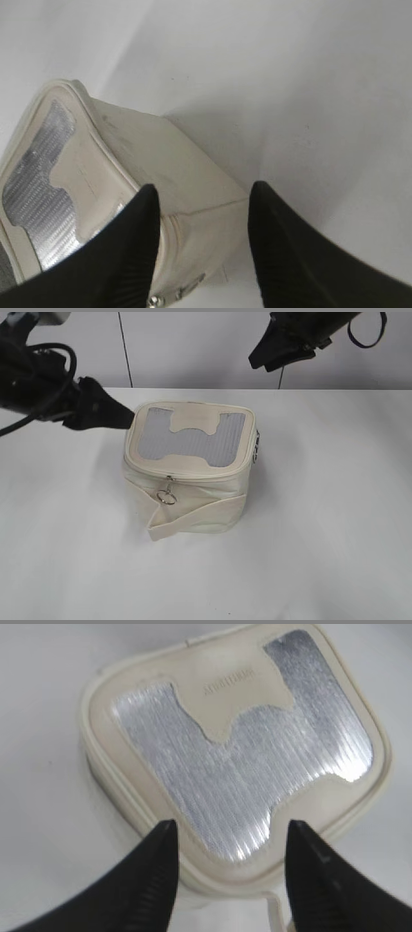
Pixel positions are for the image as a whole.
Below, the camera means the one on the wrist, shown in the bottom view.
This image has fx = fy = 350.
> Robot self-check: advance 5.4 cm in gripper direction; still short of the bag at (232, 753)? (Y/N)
Y.
